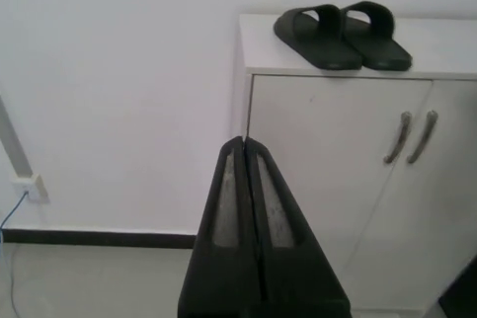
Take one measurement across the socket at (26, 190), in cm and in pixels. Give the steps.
Physical span ≈ 6.5 cm
Opposite edges: (17, 192), (44, 187)
Span in pixels = √((44 - 17)² + (192 - 187)²) = 27 px
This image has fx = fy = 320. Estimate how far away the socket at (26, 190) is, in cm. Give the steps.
Depth = focal length · physical span / span in pixels = 320 · 6.5 / 27 = 77.0 cm
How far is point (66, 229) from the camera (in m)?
0.864
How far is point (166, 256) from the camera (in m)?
0.885
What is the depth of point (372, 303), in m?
0.687
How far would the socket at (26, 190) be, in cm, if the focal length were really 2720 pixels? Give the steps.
Depth = focal length · physical span / span in pixels = 2720 · 6.5 / 27 = 654.8 cm
